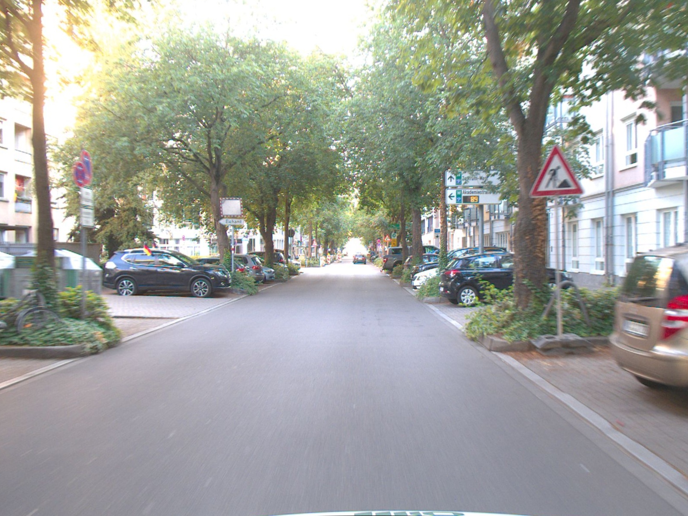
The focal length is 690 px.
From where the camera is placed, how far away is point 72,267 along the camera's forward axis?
14317 millimetres

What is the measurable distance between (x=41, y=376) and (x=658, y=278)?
26.1 ft

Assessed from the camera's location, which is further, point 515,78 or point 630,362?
point 515,78

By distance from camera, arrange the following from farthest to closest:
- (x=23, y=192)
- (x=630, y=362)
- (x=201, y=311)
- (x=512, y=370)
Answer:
(x=23, y=192) → (x=201, y=311) → (x=512, y=370) → (x=630, y=362)

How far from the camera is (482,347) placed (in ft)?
37.5

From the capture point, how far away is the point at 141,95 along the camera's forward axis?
22439 millimetres

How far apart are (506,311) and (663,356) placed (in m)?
5.73

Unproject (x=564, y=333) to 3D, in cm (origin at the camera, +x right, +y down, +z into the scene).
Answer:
(337, 110, 1050)

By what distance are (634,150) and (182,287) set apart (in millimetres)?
16427

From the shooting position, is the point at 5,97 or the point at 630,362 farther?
the point at 5,97

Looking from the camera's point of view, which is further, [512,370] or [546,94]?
[546,94]

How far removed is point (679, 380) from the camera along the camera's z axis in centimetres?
637

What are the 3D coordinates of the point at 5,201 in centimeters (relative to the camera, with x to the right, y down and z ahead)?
(-1867, -300, 3915)

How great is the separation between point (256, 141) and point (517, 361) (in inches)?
797

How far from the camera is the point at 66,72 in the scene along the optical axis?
43.4 ft

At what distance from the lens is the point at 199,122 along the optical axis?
79.9ft

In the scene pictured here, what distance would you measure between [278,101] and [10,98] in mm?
15993

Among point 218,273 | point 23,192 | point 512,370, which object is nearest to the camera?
point 512,370

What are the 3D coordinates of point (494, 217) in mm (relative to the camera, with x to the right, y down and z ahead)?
(8833, -2256, 40512)

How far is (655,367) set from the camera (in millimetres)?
6634

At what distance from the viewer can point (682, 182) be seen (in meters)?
18.7

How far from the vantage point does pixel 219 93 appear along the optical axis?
2298cm

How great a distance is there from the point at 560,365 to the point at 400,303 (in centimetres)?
1263
